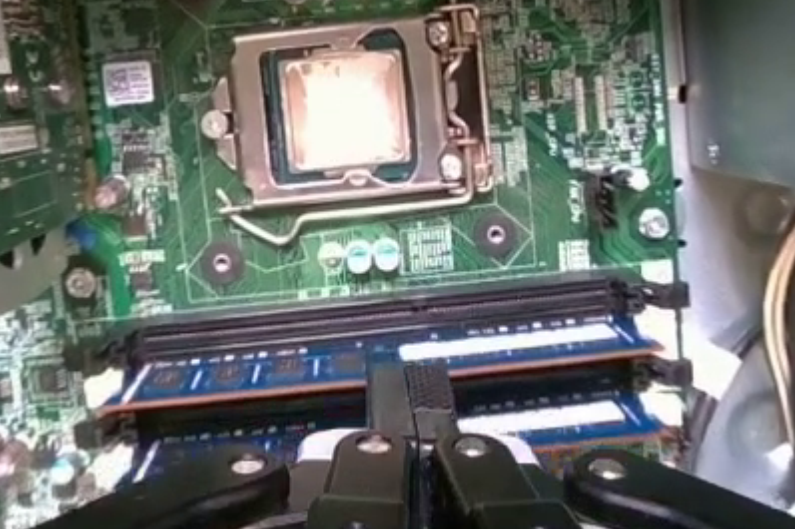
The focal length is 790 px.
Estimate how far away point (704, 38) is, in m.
0.209
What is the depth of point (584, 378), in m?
0.193
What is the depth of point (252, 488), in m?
0.104
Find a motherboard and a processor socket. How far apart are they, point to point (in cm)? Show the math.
Motherboard: at (248, 6), depth: about 21.0 cm
Processor socket: at (342, 112), depth: about 20.8 cm
Difference across the image: about 3.8 cm
Depth difference = 21.0 - 20.8 = 0.2 cm
Straight-line distance = sqrt(difference across the image^2 + depth difference^2) = sqrt(3.8^2 + 0.2^2) = 3.8 cm
